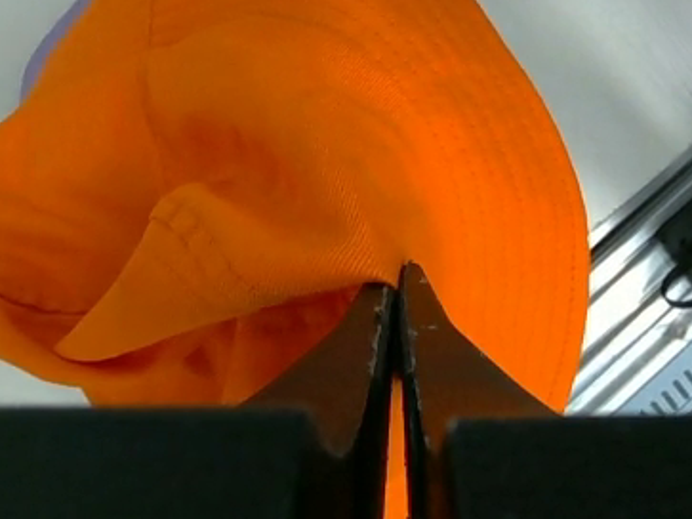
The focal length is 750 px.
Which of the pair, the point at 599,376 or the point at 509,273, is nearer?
the point at 509,273

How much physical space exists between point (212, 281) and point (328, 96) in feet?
0.157

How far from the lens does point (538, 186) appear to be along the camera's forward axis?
0.182 m

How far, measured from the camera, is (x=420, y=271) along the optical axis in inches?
5.39

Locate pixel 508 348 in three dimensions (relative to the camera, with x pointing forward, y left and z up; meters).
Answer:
(0.179, -0.039, -0.021)

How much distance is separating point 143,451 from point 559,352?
6.53 inches

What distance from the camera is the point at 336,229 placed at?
0.485 ft

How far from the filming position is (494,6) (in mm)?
497

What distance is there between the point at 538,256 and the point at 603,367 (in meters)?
0.380

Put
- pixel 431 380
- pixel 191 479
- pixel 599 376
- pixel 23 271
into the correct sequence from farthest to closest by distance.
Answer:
pixel 599 376 > pixel 23 271 > pixel 431 380 > pixel 191 479

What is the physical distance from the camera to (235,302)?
155 millimetres

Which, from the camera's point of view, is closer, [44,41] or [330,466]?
[330,466]

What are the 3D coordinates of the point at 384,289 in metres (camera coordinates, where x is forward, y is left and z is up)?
(0.129, -0.007, -0.005)

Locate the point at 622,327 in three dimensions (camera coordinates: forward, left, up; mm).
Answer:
(527, -199, -49)

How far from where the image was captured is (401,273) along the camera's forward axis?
13.8 cm

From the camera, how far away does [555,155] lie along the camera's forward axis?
0.604ft

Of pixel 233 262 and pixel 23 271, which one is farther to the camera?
pixel 23 271

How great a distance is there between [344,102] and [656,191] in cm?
42.0

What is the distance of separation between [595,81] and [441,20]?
36.5 centimetres

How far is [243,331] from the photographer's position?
16.6 cm

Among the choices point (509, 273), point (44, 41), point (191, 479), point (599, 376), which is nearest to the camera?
point (191, 479)

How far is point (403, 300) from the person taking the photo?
0.122 metres
